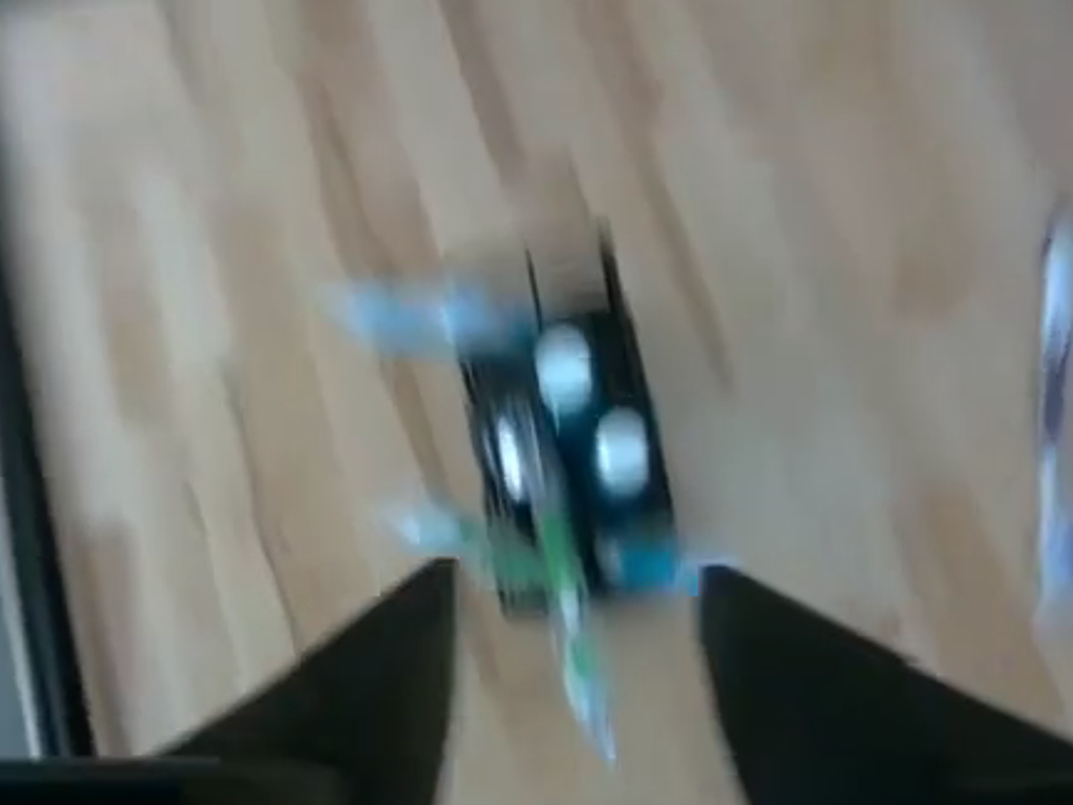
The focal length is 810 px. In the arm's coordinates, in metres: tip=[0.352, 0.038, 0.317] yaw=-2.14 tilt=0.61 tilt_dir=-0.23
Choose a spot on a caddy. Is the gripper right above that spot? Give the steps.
Caddy: at (565, 468)
Going straight down, the gripper lands at: (673, 627)
Gap right in the picture ≈ -0.041 m
Gap up in the picture ≈ 0.068 m
Picture right, in the arm's axes = (cos(yaw), sin(yaw)) = (cos(-2.14), sin(-2.14)) = (-0.539, -0.842)
Picture up, in the arm's axes = (-sin(yaw), cos(yaw)) = (0.842, -0.539)
Move = gap right × picture right + gap up × picture up = -0.041 × (-0.539, -0.842) + 0.068 × (0.842, -0.539) = (0.079, -0.002) m
New position = tip + move = (0.352, 0.038) + (0.079, -0.002) = (0.431, 0.036) m
Length of the move = √(0.079² + (-0.002)²) = 0.079 m
Lined up (within 0.02 m)? 0.079 ≥ 0.02, so no
